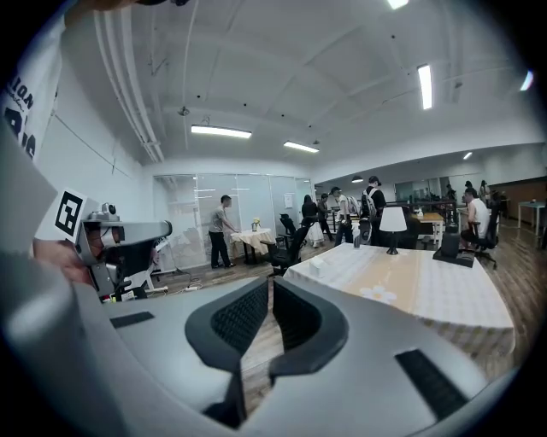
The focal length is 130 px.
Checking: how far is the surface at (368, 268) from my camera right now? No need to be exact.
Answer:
27 in
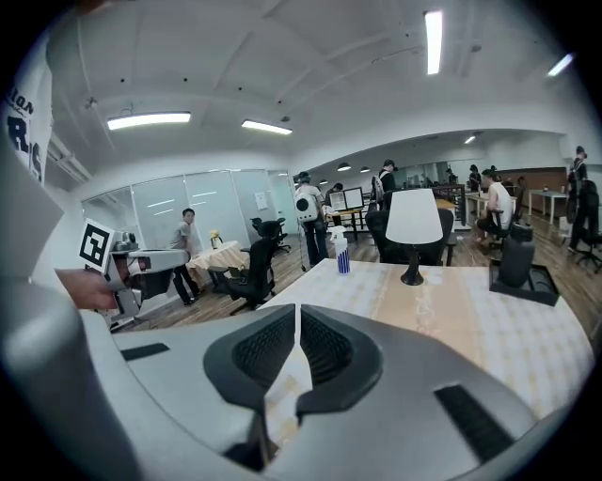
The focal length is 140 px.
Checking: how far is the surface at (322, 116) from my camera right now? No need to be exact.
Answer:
126 in
